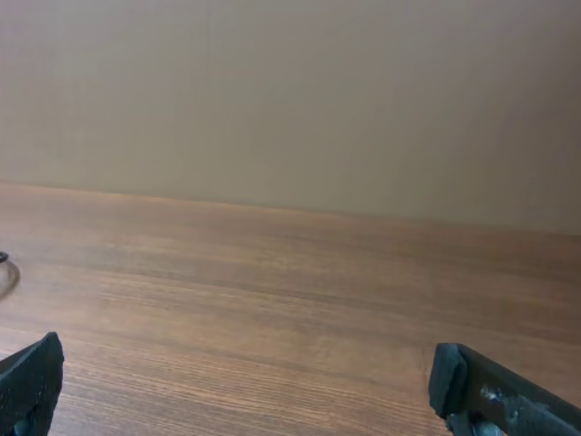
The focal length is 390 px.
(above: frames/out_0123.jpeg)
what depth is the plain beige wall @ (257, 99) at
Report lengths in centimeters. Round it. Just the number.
58
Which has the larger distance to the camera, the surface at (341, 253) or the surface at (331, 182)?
surface at (331, 182)
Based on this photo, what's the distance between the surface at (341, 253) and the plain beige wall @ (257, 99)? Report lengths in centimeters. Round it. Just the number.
26
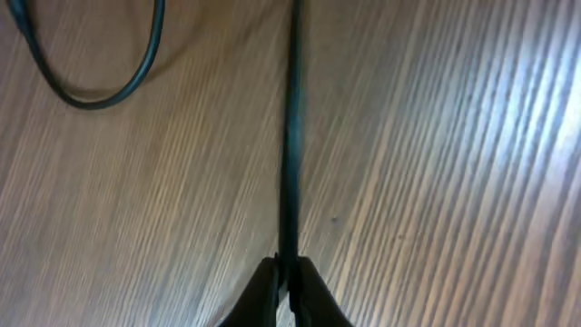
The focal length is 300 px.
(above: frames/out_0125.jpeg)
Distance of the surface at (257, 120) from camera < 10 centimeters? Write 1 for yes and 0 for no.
0
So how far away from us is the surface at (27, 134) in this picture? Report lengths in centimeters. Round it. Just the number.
22
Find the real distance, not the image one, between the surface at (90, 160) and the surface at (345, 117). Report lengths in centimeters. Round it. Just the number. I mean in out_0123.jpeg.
43
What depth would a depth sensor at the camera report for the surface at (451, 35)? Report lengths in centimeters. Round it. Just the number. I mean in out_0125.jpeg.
20
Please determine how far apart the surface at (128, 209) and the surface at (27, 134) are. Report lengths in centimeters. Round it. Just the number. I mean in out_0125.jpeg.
10
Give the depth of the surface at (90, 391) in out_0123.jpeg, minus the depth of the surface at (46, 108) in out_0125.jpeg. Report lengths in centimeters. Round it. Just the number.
7
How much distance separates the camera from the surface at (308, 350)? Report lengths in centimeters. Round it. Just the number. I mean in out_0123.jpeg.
36
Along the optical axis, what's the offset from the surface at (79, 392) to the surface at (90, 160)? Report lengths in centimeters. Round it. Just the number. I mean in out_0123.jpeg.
35
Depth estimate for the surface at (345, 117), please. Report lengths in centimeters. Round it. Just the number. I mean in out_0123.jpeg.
58
